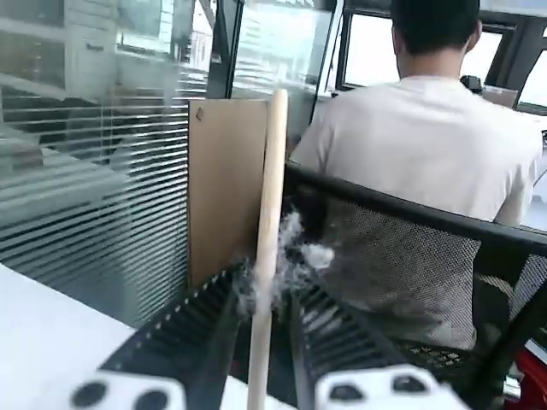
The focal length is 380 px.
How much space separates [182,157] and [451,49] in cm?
76.3

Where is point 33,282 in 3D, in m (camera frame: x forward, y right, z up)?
(0.546, -0.350, -0.109)

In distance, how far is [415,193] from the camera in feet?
2.266

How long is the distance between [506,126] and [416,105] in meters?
0.156

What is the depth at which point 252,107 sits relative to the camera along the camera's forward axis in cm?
129.5

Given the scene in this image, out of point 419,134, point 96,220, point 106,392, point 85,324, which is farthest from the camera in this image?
point 96,220

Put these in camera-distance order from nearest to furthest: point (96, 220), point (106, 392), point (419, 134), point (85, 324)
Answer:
point (106, 392), point (85, 324), point (419, 134), point (96, 220)

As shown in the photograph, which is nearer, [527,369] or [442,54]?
[442,54]

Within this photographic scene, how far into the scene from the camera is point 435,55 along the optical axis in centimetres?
73.1

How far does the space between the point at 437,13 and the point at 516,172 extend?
322 mm

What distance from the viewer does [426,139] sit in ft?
2.239

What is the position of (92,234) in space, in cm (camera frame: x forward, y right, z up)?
(94.8, -46.2, -7.2)

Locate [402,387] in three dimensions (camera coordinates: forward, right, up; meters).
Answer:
(0.076, 0.024, -0.036)

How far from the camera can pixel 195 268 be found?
1.239 meters

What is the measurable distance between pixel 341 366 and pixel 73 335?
0.493 m

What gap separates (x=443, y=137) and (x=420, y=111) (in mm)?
64

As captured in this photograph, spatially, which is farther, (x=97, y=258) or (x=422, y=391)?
(x=97, y=258)

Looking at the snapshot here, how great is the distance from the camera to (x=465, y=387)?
2.223ft

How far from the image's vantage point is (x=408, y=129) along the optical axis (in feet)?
2.272

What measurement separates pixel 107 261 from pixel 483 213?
0.878m

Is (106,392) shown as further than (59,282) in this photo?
No

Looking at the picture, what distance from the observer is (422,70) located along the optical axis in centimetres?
74.7

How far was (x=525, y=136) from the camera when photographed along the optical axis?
26.79 inches
